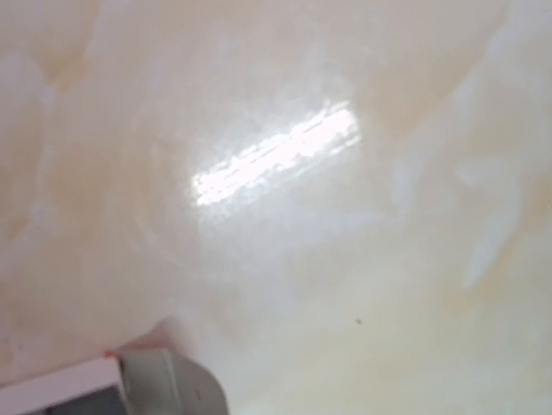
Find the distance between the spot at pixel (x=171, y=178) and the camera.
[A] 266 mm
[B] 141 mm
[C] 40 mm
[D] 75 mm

[D]

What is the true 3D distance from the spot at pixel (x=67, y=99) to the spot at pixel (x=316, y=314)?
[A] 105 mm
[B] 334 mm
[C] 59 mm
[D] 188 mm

[C]

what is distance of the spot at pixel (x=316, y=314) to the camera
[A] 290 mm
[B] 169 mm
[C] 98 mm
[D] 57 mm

[C]

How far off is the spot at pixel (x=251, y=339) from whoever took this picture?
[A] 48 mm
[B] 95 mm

[B]

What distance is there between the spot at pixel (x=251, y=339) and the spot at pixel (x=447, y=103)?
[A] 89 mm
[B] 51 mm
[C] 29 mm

[B]

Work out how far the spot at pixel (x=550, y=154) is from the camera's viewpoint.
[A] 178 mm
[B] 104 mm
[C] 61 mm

[B]

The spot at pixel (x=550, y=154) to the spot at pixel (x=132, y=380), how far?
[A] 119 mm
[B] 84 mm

[B]

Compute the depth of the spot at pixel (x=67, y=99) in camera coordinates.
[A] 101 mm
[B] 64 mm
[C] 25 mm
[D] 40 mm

[B]

